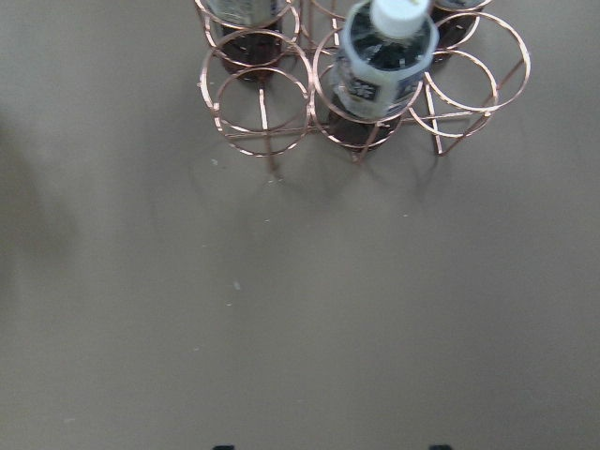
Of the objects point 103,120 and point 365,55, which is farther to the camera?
point 103,120

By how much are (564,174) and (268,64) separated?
32.8cm

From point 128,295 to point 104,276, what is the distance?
0.031 metres

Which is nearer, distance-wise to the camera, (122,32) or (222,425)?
(222,425)

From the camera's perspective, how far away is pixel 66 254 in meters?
0.431

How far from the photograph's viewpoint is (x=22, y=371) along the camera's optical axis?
41.4 cm

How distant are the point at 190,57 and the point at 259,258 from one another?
0.744ft

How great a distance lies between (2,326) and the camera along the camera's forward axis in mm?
419

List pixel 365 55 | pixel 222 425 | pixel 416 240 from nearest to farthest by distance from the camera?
pixel 365 55, pixel 222 425, pixel 416 240

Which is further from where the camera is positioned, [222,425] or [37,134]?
[37,134]

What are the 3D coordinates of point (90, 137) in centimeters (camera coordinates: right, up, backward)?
(-21.6, 9.2, -44.8)

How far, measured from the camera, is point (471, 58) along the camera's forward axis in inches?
18.26

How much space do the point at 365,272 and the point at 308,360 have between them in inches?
4.01

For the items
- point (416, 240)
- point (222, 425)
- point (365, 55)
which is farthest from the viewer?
point (416, 240)

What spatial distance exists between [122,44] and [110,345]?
1.024 feet

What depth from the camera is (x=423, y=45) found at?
288 mm

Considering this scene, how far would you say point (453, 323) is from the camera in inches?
16.90

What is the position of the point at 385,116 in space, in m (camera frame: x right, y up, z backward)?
(0.067, 0.087, -0.342)

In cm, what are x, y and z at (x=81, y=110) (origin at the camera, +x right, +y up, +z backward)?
(-22.8, 12.1, -45.2)

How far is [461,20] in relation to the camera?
0.421 m

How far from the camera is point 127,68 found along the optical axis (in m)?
0.460

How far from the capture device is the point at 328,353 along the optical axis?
1.381 ft

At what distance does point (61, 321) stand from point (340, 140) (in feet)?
1.071
